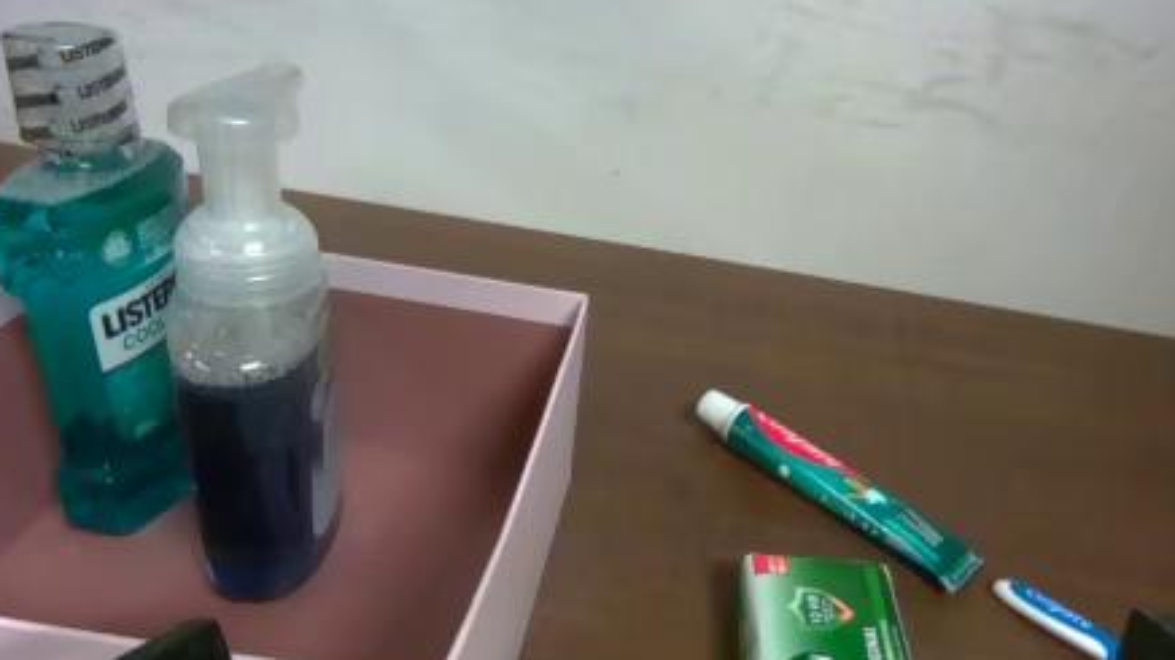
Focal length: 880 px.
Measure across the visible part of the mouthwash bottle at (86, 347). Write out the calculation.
Physical span ~ 17.6 cm
Edges: (81, 25), (90, 528)
Span in the image = sqrt((90 - 81)**2 + (528 - 25)**2) = 503 px
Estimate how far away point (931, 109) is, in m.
0.563
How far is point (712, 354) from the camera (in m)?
0.508
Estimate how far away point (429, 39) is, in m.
0.579
